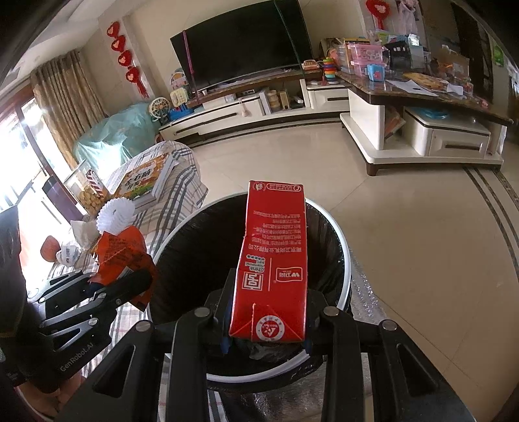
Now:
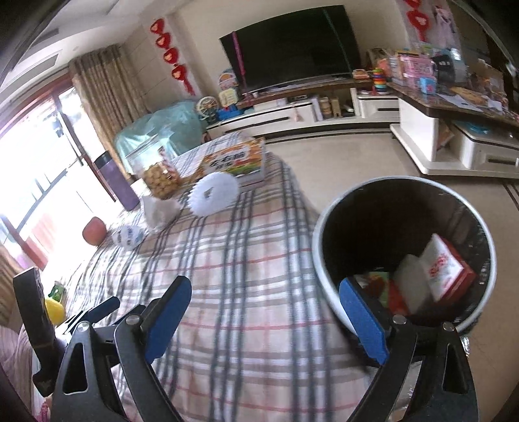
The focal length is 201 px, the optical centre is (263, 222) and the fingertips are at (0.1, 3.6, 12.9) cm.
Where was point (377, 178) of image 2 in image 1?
[228, 196]
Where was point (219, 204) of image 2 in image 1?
[121, 225]
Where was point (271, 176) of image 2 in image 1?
[163, 194]
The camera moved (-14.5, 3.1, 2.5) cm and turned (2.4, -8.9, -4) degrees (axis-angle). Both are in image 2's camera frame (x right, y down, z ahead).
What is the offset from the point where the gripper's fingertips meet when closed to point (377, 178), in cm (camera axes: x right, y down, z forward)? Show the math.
Match in image 1: (228, 196)
Lens distortion: too large to triangulate
Estimated depth ≈ 21.5 cm
Right of the camera ≈ 14.1 cm
Down from the camera ≈ -5.4 cm
Offset = (right, down, depth) - fingertips = (14.1, -5.4, 21.5) - (0.1, 3.6, 12.9) = (14.0, -9.0, 8.6) cm
Would the fingertips close on that exact spot? no
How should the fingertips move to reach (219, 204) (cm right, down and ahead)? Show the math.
Match in image 1: (121, 225)
Lens distortion: too large to triangulate
Estimated depth ≈ 29.5 cm
Right of the camera ≈ -6.7 cm
Down from the camera ≈ -2.6 cm
Offset = (right, down, depth) - fingertips = (-6.7, -2.6, 29.5) - (0.1, 3.6, 12.9) = (-6.8, -6.2, 16.6) cm
Would the fingertips close on that exact spot? no
